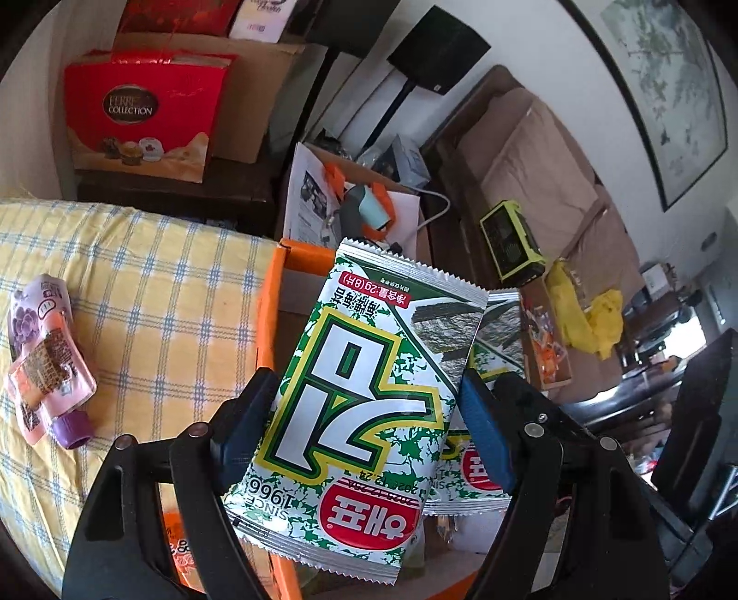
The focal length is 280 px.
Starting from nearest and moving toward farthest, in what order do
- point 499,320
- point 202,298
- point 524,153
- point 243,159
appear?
point 499,320 → point 202,298 → point 243,159 → point 524,153

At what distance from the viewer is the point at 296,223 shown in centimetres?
45.1

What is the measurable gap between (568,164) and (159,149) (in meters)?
1.069

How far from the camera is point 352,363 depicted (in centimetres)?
10.4

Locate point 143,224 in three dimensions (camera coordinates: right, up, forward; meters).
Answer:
(-0.191, 0.063, 0.183)

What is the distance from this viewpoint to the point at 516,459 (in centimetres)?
6.2

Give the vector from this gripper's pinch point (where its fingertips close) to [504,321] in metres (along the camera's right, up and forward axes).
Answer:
(0.087, 0.020, 0.034)

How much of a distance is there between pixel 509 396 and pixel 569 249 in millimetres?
1241

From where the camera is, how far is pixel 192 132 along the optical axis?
13.51 inches

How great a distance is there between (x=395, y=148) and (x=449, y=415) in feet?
2.998

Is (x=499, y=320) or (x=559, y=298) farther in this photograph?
(x=559, y=298)

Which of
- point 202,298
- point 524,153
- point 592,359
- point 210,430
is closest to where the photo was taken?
point 210,430

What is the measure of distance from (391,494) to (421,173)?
2.624ft

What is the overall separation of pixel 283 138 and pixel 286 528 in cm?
89.6

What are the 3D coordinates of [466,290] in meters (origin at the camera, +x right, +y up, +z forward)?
(0.046, 0.003, 0.126)

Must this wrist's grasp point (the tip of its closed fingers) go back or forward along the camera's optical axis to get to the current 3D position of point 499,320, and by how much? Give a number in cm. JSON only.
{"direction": "forward", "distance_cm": 3.5}

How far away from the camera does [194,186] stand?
431mm

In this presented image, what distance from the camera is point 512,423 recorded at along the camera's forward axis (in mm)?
75

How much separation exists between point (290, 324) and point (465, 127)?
0.890m

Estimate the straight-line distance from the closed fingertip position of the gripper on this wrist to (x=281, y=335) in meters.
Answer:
0.101

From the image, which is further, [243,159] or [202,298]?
[243,159]

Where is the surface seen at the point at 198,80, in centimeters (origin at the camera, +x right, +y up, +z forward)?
(-24.2, 31.4, 26.5)

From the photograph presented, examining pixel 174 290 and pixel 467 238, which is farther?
pixel 467 238

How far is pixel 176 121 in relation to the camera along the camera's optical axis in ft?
1.029

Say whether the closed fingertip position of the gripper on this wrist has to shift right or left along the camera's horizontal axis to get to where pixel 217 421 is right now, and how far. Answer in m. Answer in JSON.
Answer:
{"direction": "left", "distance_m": 0.047}

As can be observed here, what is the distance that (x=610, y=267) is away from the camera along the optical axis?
104.1 cm

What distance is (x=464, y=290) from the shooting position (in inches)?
4.93
